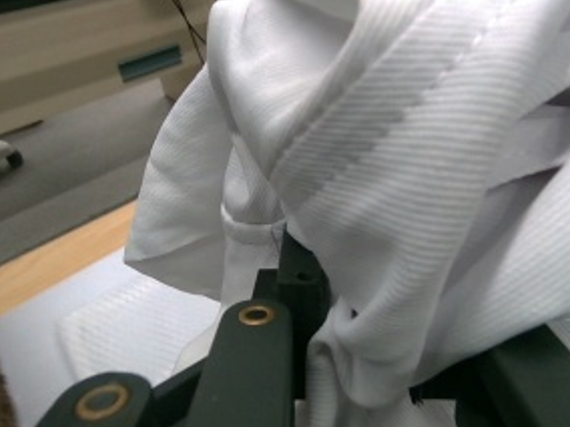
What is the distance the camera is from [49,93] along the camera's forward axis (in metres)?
1.243

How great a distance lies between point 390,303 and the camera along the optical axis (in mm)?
64

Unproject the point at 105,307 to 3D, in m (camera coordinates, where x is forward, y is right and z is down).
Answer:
(0.363, -0.146, 0.077)

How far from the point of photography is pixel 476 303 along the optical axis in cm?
6.5

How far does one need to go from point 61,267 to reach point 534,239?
1.401ft

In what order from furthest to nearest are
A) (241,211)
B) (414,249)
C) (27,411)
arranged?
(27,411) > (241,211) > (414,249)

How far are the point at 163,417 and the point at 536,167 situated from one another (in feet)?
0.225

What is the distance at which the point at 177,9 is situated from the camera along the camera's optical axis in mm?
1368

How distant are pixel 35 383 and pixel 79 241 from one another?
0.158 metres

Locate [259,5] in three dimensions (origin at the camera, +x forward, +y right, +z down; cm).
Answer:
(8.5, -0.5, -4.0)

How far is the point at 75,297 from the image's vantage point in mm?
373

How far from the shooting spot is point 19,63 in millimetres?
1173

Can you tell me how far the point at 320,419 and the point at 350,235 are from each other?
3.7 cm

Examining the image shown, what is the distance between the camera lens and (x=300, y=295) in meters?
0.079

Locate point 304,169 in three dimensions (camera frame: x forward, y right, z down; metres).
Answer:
(0.067, 0.003, -0.007)

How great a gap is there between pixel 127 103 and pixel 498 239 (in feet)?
6.852

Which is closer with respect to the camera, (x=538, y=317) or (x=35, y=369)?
(x=538, y=317)

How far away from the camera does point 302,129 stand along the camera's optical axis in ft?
0.211

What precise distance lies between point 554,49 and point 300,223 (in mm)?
46

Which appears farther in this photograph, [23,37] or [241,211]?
[23,37]

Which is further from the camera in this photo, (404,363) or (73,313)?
(73,313)

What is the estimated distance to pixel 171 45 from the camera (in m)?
1.403

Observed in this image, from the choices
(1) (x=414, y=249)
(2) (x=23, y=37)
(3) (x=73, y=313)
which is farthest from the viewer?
(2) (x=23, y=37)
